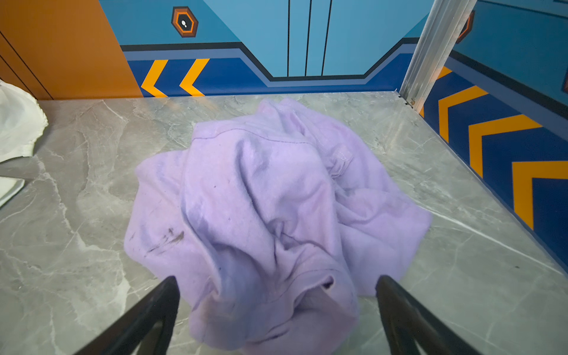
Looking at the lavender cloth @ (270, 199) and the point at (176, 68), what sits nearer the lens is the lavender cloth @ (270, 199).
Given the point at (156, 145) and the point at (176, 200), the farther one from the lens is the point at (156, 145).
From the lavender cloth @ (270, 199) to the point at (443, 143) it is 12 inches.
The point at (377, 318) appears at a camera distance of 6 inches.
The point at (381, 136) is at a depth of 12 inches.
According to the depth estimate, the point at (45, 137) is 12 inches from the camera.
